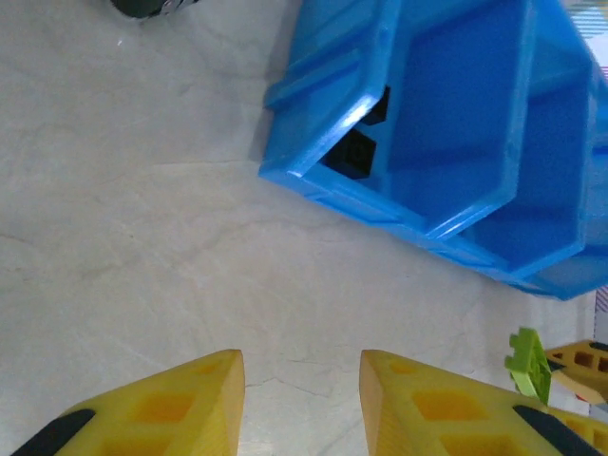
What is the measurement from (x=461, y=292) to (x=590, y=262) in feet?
0.608

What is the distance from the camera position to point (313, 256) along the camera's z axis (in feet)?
0.992

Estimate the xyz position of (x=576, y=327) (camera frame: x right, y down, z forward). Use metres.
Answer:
(0.497, 0.175, 0.660)

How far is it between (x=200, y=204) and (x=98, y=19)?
120 mm

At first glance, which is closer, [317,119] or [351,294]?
[317,119]

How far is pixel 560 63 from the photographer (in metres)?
0.375

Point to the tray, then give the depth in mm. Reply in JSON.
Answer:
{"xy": [446, 142], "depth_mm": 307}

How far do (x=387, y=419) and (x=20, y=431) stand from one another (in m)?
0.209

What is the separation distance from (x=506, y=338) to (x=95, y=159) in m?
0.528

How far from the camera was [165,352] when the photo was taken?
231 mm

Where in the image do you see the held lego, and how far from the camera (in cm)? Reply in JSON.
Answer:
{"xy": [528, 361], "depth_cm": 23.0}

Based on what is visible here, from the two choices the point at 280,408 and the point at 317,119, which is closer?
the point at 317,119

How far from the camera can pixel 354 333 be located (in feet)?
1.080

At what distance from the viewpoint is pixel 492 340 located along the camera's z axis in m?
0.478

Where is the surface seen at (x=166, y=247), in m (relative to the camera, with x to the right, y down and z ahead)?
(-0.082, 0.011, 0.232)

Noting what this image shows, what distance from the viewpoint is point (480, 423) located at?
59 millimetres

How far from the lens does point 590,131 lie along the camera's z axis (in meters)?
0.377

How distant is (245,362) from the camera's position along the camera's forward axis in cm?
26.4

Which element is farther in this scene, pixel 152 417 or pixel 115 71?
pixel 115 71
